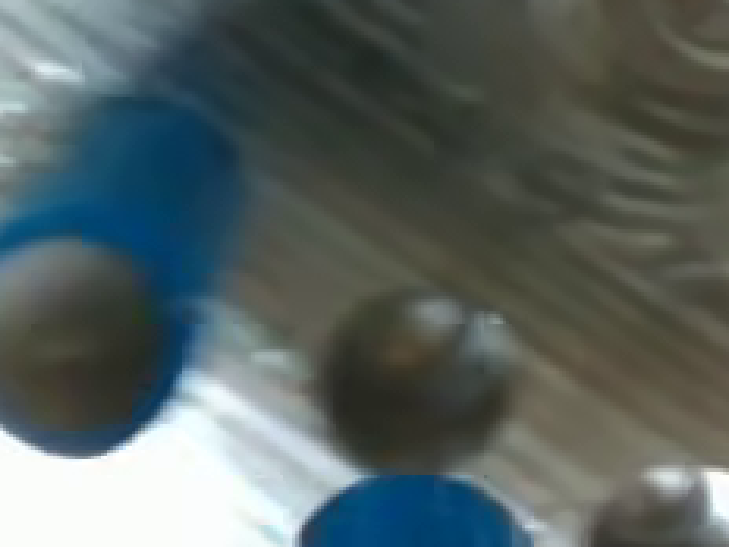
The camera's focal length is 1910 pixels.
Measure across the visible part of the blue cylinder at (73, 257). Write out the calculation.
Real size ≈ 1.4 cm
Endpoints: (2, 225), (200, 315)
Apparent size = √((200 − 2)² + (315 − 225)²) = 217 px
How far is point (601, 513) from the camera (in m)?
0.18
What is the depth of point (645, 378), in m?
0.17
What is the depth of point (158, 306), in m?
0.13
